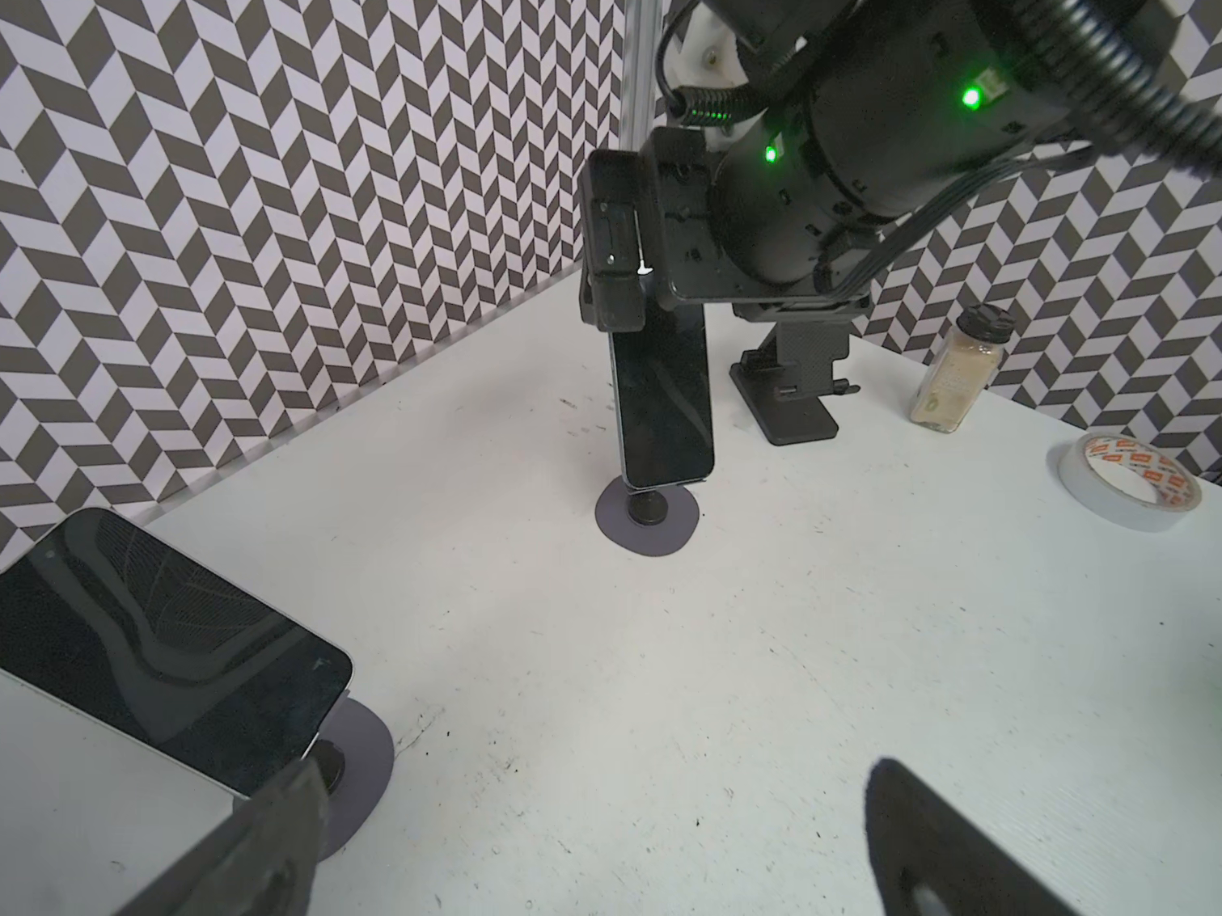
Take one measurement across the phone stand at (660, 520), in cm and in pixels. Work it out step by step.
Actual size ≈ 8.2 cm
Edge pixels: (595, 511), (696, 525)
Apparent size = √((696 − 595)² + (525 − 511)²) = 102 px
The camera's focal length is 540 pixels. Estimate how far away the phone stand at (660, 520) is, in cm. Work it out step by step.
Depth = focal length × actual size / apparent size = 540 × 8.2 / 102 = 43.4 cm
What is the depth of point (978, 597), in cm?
40.7
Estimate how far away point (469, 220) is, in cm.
60.1
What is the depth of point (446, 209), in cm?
57.1
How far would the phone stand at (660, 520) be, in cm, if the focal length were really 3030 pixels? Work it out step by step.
Depth = focal length × actual size / apparent size = 3030 × 8.2 / 102 = 243.6 cm
